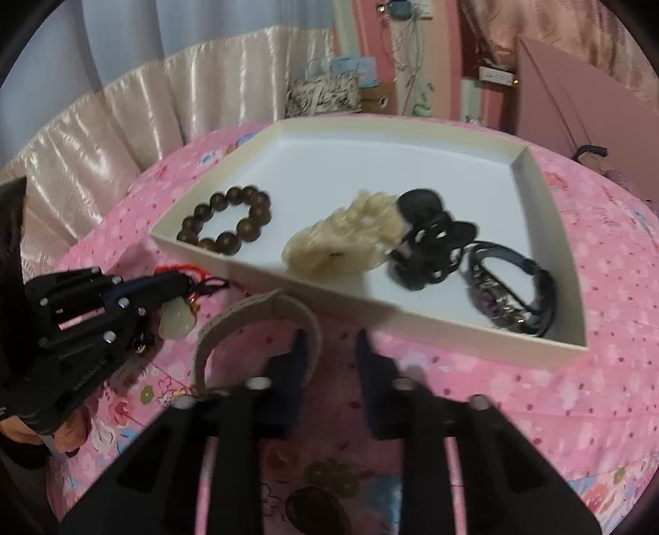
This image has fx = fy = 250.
**Question:** Which of the point at (165, 181) and the dark watch seen at (506, 288) is at the front, depth-wise?
**Answer:** the dark watch seen at (506, 288)

**Question:** Please report the distance between the lens and the white-strap watch seen at (246, 321).
**Answer:** 141 millimetres

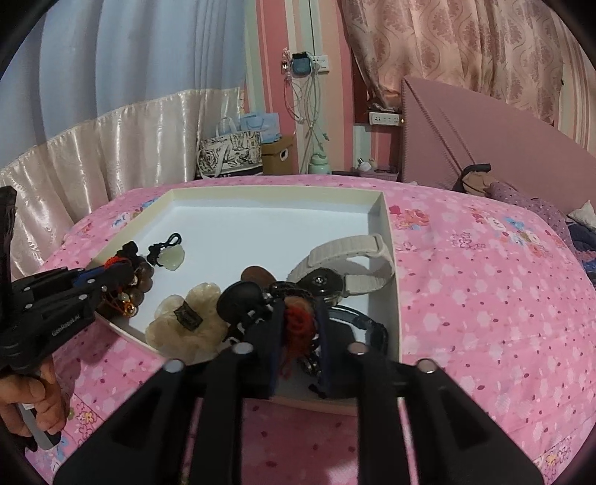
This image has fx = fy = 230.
**Question:** Which of the beige watch strap seen at (345, 253) and the black round disc seen at (237, 302) is at the front, depth-wise?
**Answer:** the black round disc

**Question:** Please report the distance between the lens and the cream ruffled scrunchie seen at (186, 320).
**Answer:** 140 millimetres

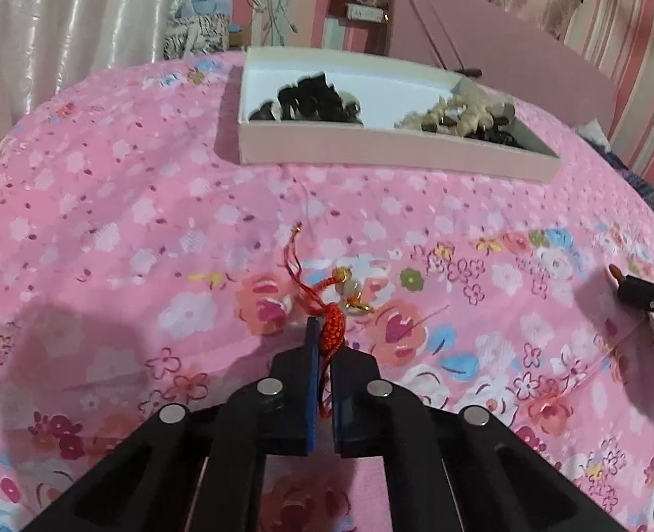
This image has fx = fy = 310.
**Question:** Which of the point at (155, 98) and the point at (436, 381) is at the front, depth-wise?
**Answer:** the point at (436, 381)

**Question:** Please report the distance between the lens and the shallow pink-walled tray seen at (373, 151).
**Answer:** 215 millimetres

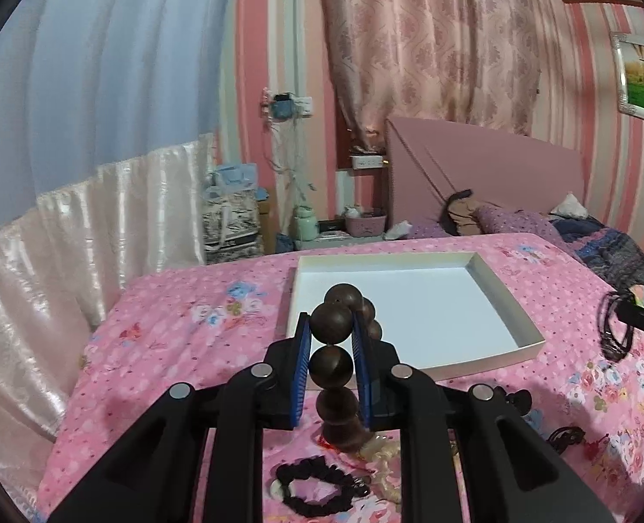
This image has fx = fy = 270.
**Question:** Which of the shallow white tray seen at (522, 321) and the point at (138, 302) is at the front, depth-wise?
**Answer:** the shallow white tray seen at (522, 321)

**Question:** Please report the distance between the lens and the point at (333, 395).
**Answer:** 102 millimetres

